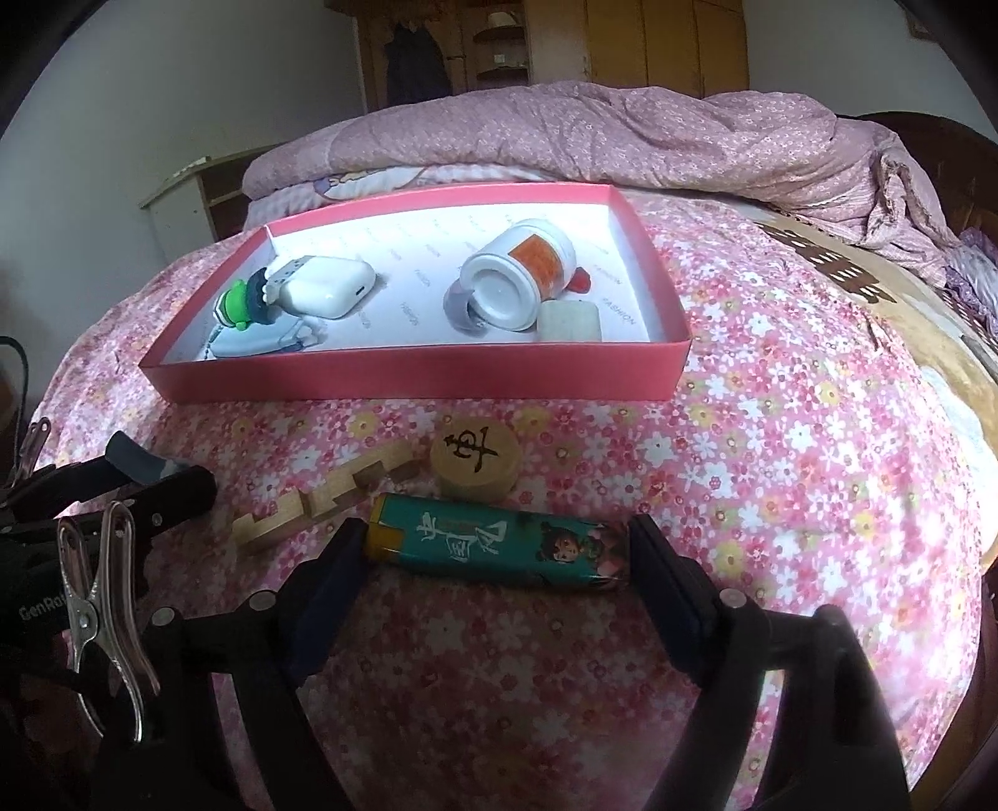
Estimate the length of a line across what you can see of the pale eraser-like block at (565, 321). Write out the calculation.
Physical size: about 2.4 cm
Edge pixels: (537, 321), (600, 321)
Apparent size = 600 - 537 = 63 px
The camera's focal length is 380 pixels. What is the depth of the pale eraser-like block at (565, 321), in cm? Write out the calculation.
Depth = focal length * physical size / apparent size = 380 * 2.4 / 63 = 14.5 cm
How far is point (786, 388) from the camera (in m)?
0.138
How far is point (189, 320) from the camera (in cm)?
18.7
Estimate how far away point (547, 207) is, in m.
0.243
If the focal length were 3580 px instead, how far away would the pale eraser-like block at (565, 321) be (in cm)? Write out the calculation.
Depth = focal length * physical size / apparent size = 3580 * 2.4 / 63 = 136.4 cm
